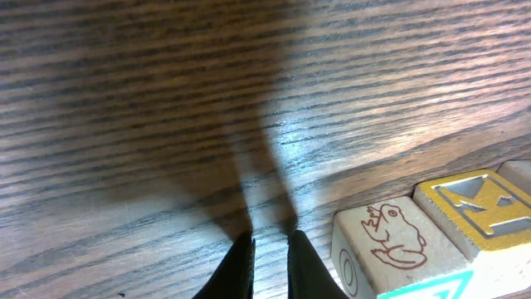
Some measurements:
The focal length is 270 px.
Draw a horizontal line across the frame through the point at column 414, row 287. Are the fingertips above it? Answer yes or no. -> Yes.
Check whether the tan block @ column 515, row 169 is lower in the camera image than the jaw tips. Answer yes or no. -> No.
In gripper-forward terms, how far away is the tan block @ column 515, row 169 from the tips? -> Estimated 0.5 in.
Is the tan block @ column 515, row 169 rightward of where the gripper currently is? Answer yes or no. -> Yes
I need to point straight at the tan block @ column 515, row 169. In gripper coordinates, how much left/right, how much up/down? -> The gripper should go 3.6 in right and 0.9 in up.
